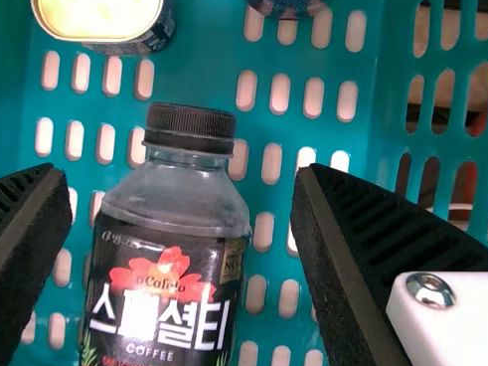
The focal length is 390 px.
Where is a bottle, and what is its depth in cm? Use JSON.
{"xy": [164, 290], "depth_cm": 14.3}
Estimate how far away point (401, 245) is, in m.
0.084
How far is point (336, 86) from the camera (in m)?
0.206
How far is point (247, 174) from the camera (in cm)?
21.0
